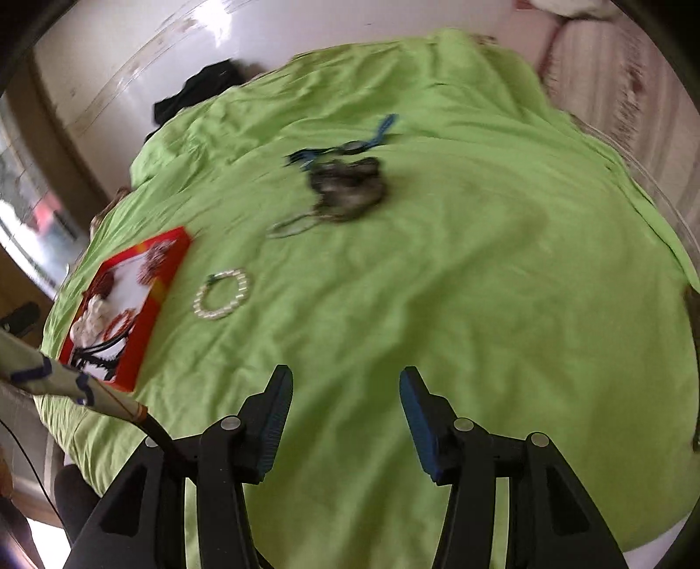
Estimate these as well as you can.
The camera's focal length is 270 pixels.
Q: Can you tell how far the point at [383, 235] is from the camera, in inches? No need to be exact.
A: 10 in
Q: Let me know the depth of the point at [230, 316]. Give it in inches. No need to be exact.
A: 10 in
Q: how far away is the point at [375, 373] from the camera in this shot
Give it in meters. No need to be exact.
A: 0.18 m
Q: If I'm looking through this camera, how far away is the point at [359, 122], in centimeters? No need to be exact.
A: 44 cm
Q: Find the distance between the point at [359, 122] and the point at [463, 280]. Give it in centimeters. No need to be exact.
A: 42 cm
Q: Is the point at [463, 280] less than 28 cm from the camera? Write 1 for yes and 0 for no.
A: 1
